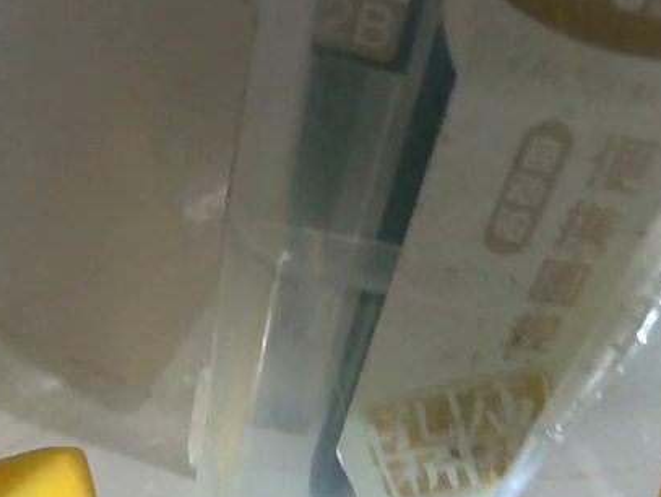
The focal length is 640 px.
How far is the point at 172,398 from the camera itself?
0.098 m

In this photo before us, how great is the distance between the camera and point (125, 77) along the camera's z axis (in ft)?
0.224

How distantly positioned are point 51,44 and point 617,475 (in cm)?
10.7

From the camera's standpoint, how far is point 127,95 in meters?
0.069

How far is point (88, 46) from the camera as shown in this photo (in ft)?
0.218

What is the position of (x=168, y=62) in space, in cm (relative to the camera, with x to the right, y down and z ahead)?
(-1.7, -1.9, 6.7)

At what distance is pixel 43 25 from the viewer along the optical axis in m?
0.065

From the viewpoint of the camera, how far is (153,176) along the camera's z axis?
0.247ft

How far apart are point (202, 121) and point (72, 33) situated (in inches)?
0.60

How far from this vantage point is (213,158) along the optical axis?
0.074 meters

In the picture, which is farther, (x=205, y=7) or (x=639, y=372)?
(x=639, y=372)

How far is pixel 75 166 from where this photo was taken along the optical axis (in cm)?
7.5

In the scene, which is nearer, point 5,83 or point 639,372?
point 5,83

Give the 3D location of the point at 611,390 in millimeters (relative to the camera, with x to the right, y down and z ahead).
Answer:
(43, 22, 94)

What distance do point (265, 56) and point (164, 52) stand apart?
0.011 metres

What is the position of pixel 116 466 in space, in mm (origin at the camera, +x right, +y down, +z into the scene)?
(-36, 36, 108)

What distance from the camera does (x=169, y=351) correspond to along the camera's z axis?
9.2 cm

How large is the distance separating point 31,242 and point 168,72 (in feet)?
0.098

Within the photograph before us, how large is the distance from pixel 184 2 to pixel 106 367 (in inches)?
2.14
